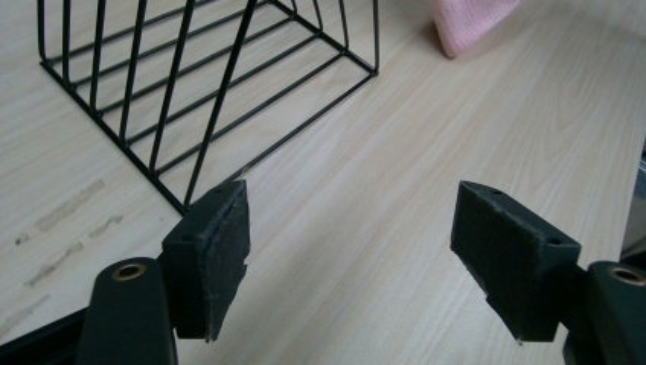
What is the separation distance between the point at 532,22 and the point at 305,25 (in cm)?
26.8

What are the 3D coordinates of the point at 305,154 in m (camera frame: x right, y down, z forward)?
(-0.012, -0.020, 0.231)

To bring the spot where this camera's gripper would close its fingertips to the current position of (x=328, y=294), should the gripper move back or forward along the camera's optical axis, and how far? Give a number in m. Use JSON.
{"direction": "forward", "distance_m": 0.073}

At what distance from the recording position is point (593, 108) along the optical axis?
1.021ft

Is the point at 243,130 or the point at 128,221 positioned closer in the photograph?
the point at 128,221

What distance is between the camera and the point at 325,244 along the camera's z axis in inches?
7.91

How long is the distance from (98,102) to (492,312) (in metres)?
0.289

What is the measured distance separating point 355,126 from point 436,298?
13.2 centimetres

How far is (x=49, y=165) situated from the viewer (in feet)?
0.646

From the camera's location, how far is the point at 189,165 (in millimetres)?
212

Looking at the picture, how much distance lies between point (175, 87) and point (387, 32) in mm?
201

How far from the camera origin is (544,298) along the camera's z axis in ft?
0.229

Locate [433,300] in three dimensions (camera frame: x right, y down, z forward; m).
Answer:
(0.065, 0.069, 0.194)

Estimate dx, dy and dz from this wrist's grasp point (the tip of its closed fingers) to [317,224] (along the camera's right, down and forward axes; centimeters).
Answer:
(-1.3, 1.8, 9.3)

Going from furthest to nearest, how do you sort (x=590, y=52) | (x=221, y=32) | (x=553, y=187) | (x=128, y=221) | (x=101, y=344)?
1. (x=590, y=52)
2. (x=221, y=32)
3. (x=553, y=187)
4. (x=128, y=221)
5. (x=101, y=344)

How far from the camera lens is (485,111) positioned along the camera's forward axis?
0.284m

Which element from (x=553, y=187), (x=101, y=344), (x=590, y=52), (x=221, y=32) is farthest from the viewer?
(x=590, y=52)

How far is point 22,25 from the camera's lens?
25.0cm

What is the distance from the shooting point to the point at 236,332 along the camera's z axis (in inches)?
6.67

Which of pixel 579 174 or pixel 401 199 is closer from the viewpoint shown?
pixel 401 199

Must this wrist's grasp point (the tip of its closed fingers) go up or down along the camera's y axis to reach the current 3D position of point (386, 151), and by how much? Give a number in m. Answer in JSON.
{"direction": "up", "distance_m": 0.031}

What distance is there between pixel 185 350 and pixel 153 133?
0.138 meters

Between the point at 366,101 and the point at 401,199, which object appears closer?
the point at 401,199

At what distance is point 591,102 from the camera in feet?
1.034

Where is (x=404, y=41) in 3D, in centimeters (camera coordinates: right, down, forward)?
(7.8, -13.5, 31.5)

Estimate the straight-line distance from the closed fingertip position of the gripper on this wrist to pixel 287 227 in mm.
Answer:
96

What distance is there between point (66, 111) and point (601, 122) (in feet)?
1.428
